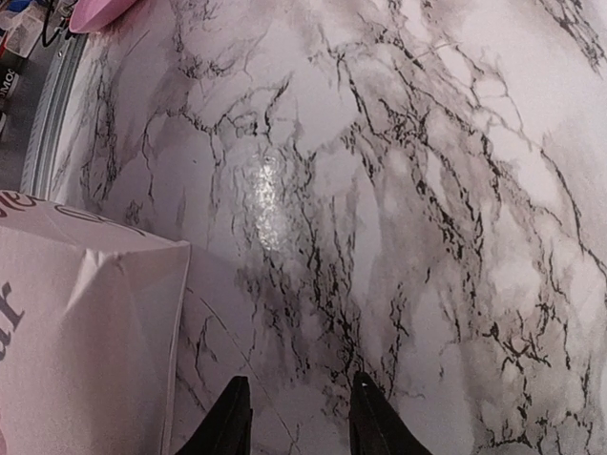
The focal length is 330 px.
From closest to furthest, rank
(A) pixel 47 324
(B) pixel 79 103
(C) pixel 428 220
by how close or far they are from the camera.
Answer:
(A) pixel 47 324 → (C) pixel 428 220 → (B) pixel 79 103

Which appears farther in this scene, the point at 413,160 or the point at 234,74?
the point at 234,74

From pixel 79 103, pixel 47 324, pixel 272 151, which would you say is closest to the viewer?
pixel 47 324

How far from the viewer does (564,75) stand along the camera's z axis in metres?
0.088

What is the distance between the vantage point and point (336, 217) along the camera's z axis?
0.120 m

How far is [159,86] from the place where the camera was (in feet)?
0.603

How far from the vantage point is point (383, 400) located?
3.03 inches

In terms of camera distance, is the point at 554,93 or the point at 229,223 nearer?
the point at 554,93

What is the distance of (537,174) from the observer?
0.297ft

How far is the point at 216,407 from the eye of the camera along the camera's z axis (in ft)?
0.240

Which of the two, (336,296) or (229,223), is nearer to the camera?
(336,296)

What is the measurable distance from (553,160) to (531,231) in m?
0.026

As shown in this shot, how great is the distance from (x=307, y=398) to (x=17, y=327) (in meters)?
0.103

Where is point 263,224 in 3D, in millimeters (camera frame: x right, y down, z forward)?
(-16, -1, 133)

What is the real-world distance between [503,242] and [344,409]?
0.080m

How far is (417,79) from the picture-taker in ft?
0.372

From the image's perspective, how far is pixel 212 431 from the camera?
0.063 metres

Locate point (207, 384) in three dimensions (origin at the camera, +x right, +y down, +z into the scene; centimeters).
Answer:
(-4.3, 7.1, 13.3)

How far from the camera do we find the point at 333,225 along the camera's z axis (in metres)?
0.120

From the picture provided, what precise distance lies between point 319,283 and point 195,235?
66mm

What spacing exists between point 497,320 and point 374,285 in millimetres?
44

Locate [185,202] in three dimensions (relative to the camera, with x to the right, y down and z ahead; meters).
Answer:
(-0.058, -0.012, 0.155)

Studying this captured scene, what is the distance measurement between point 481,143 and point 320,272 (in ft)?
0.243
